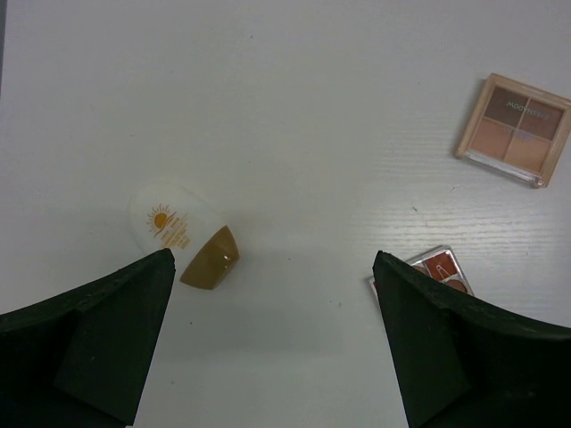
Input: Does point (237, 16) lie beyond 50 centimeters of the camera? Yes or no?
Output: No
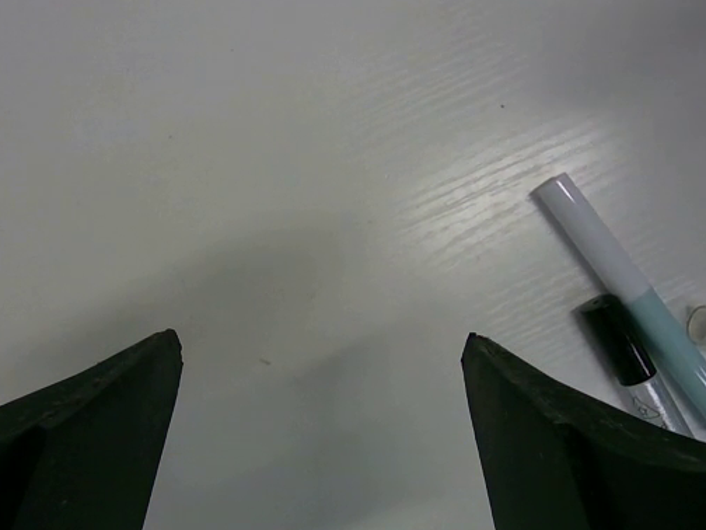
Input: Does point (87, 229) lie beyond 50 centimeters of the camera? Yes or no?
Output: No
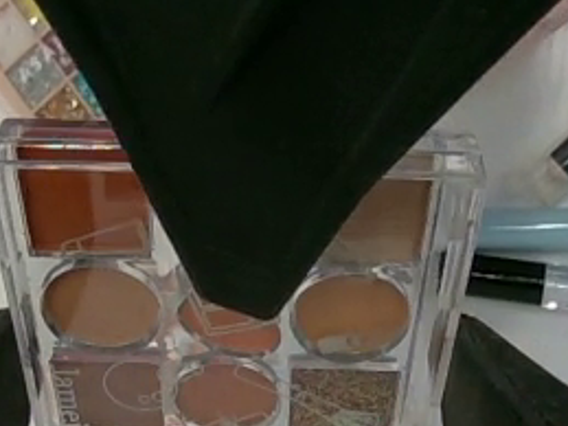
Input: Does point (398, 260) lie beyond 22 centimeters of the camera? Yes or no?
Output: No
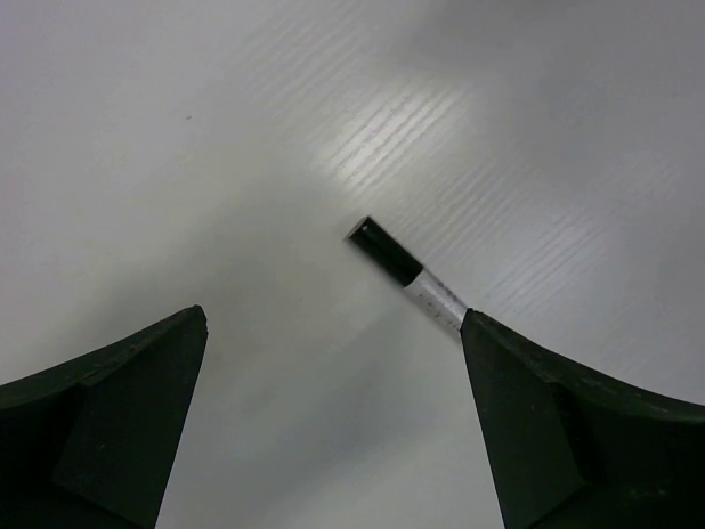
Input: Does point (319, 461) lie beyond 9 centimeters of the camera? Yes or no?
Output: Yes
